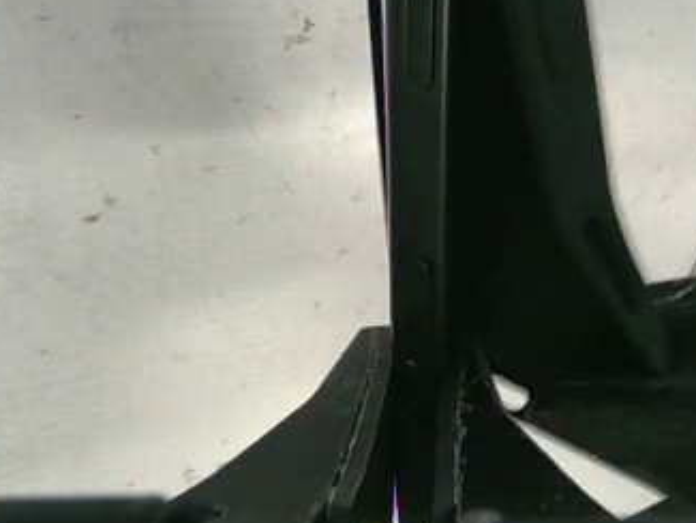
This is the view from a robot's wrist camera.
the spot at [326, 24] to the spot at [495, 99] depth separation = 13cm
the spot at [688, 251] to the spot at [362, 191] depth separation = 12cm
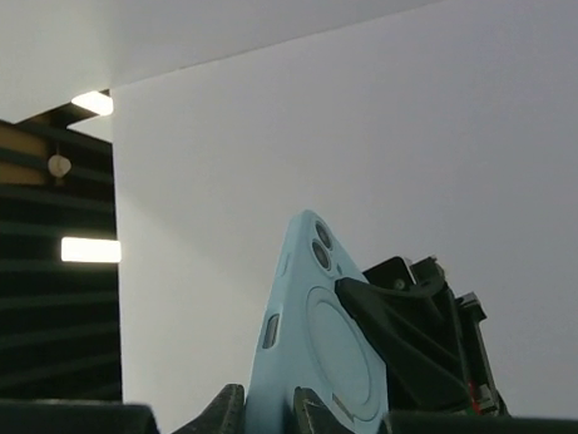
the spot at [189, 269] to the spot at [477, 124] depth separation = 13cm
